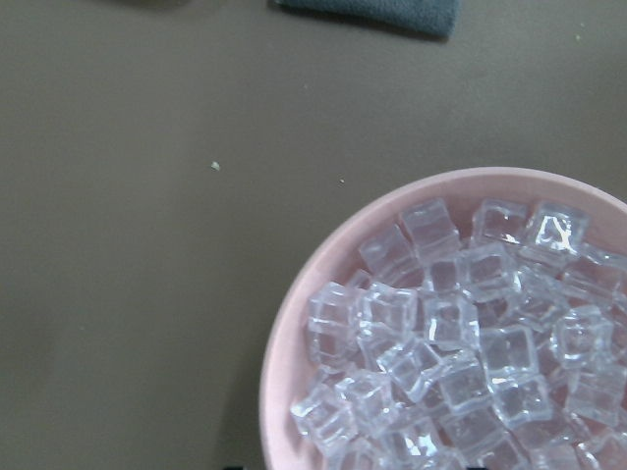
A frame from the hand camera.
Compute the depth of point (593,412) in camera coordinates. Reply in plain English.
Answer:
From where the picture was taken, point (593,412) is about 21.9 cm away.
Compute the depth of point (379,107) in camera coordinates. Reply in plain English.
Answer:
From where the picture was taken, point (379,107) is about 29.5 cm away.
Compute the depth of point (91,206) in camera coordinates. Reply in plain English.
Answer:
From where the picture was taken, point (91,206) is about 29.7 cm away.
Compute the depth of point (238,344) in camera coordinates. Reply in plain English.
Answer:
From where the picture was taken, point (238,344) is about 28.7 cm away.
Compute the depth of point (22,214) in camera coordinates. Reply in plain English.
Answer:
From where the picture was taken, point (22,214) is about 29.8 cm away.
